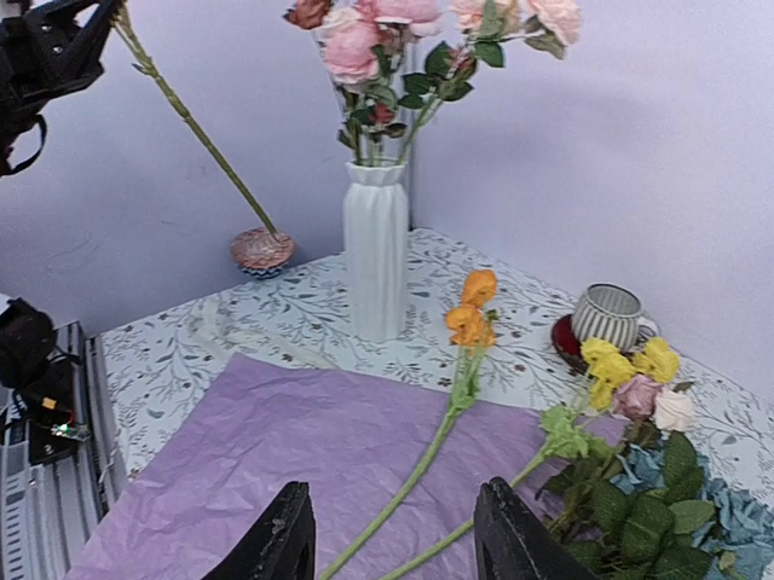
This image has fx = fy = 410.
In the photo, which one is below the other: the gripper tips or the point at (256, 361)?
The gripper tips
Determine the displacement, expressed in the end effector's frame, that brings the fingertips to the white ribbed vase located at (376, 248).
1.4 cm left, 7.9 cm down and 40.3 cm forward
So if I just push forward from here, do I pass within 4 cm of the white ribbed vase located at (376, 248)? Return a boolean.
False
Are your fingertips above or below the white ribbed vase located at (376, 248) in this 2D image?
Below
